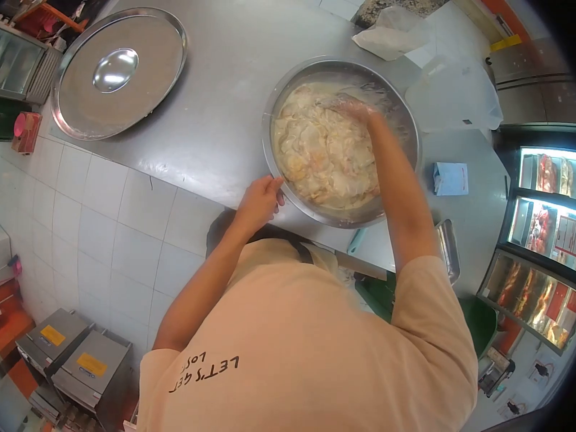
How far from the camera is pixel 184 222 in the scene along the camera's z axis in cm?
129.4

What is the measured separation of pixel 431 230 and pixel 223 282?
341 millimetres

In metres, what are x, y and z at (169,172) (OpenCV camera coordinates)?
(-0.296, -0.112, 0.494)

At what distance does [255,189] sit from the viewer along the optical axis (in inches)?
15.24

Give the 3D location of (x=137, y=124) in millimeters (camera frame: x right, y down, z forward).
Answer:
(-386, -243, 443)

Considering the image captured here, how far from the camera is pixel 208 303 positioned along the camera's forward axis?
12.46 inches

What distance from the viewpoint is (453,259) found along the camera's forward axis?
656 millimetres

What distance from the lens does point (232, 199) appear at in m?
0.530

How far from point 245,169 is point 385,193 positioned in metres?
0.338

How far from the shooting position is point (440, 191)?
1.959 ft

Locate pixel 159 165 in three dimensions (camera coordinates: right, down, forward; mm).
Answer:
(-325, -132, 486)

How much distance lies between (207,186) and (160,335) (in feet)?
1.183

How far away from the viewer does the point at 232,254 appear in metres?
0.342

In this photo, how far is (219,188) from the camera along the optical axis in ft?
1.712

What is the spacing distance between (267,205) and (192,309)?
0.216 metres

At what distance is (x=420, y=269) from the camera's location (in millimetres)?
248

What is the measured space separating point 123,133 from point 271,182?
43.5cm
